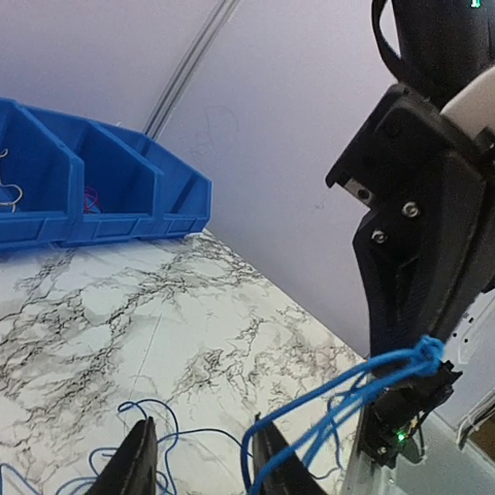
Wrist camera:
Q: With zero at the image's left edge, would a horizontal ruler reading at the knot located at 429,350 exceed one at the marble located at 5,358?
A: yes
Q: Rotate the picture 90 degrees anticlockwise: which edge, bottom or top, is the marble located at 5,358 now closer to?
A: bottom
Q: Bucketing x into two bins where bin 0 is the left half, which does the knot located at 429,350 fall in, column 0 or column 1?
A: column 1
